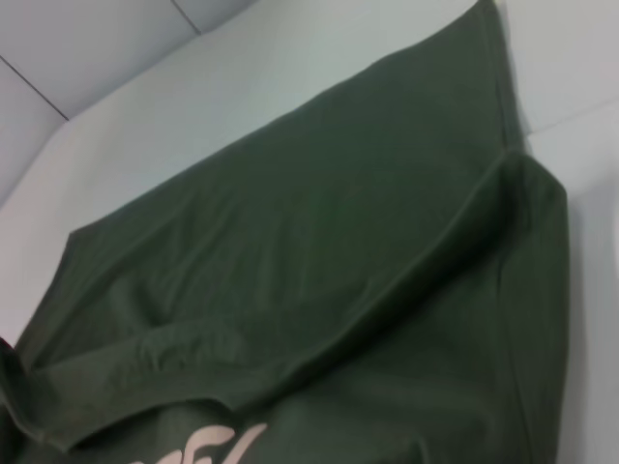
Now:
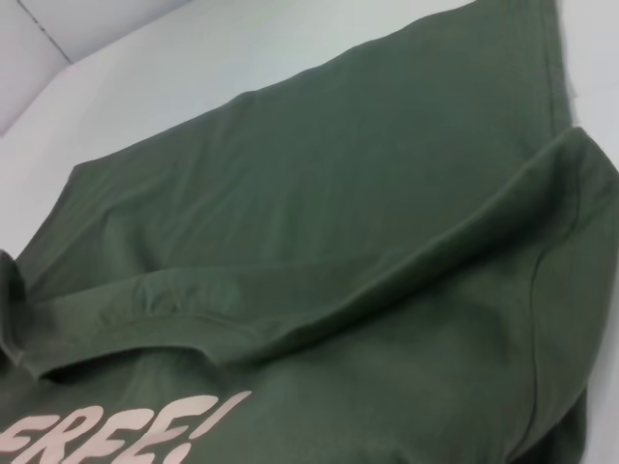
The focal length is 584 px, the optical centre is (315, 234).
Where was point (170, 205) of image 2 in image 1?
[171, 259]
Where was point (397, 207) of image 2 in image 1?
[384, 249]
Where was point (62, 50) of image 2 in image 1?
[58, 109]
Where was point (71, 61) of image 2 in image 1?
[67, 118]
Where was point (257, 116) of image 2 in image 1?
[247, 163]
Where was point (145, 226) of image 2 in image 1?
[149, 283]
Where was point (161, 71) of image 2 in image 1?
[152, 121]
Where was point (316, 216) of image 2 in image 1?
[309, 262]
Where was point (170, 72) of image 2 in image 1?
[161, 121]
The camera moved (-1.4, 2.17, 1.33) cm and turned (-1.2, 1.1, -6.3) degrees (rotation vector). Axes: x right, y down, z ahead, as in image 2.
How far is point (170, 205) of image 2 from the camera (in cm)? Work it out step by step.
In image 1: (171, 259)
Lens distortion: small
Corrected for the turn = (171, 259) rotated by (1.2, -1.1, 6.3) degrees = (158, 230)
Shift in y = 230 - 205 = 25 px
Pixels from centre = 230 - 234 = -4 px
Depth = (focal length × move down - pixels from centre × move ahead) / shift = (584 × 2.17 - (-4) × 1.33) / 25 = (1267.28 - (-5.32)) / 25 = 1272.6 / 25 = 50.9 cm
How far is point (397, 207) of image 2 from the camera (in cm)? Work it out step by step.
In image 1: (384, 249)
Lens distortion: small
Corrected for the turn = (384, 249) rotated by (1.2, -1.1, 6.3) degrees = (371, 244)
Shift in y = 244 - 207 = 37 px
Pixels from centre = 244 - 234 = 10 px
Depth = (focal length × move down - pixels from centre × move ahead) / shift = (584 × 2.17 - 10 × 1.33) / 37 = (1267.28 - 13.3) / 37 = 1253.98 / 37 = 33.9 cm
